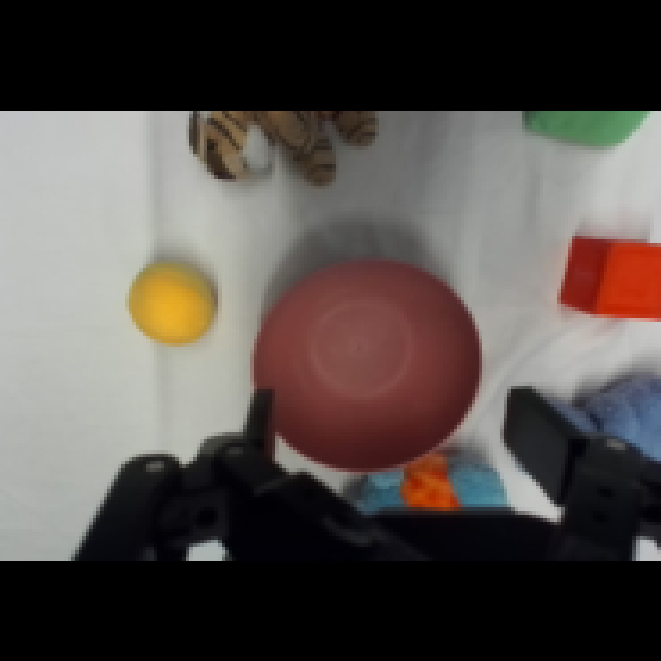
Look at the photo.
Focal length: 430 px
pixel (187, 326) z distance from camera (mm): 328
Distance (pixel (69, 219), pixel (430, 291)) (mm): 302
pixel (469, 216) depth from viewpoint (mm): 363
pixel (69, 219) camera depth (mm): 357
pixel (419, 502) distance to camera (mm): 367
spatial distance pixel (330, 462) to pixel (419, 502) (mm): 84
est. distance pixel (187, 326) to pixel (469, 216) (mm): 245
